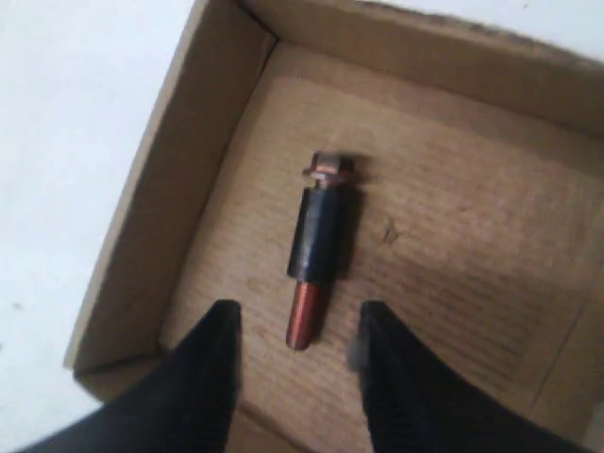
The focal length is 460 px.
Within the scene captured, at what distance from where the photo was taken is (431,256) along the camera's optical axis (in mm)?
171

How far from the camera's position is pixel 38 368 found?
0.241m

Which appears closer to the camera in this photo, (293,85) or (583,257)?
(583,257)

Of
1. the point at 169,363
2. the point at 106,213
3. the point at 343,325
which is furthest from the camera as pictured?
the point at 106,213

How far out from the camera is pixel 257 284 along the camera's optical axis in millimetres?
196

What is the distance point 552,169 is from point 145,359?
0.575ft

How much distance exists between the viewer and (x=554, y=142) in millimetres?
157

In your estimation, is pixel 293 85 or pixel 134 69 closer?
pixel 293 85

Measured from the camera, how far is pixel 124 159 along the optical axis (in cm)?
22.4

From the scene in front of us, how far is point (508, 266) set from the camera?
162 millimetres

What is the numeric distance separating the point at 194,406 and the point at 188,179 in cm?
12.9

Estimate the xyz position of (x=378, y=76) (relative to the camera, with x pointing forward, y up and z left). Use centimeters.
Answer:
(17.9, 5.0, -2.8)

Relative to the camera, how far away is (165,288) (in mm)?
206

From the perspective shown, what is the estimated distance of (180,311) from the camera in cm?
20.9

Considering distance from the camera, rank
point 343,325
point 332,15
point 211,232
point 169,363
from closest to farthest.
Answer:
point 169,363 < point 332,15 < point 343,325 < point 211,232

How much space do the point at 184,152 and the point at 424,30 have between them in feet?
0.322

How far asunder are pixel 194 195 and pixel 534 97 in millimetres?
133

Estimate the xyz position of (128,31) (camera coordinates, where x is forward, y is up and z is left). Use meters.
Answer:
(0.225, 0.085, 0.085)

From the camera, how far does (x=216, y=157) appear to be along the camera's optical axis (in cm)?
19.7

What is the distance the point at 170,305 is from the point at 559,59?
17.6 centimetres

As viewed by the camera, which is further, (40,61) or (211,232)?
(40,61)

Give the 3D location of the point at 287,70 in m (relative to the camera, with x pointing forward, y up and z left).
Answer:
(0.193, 0.057, 0.007)

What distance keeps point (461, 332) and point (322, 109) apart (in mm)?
100
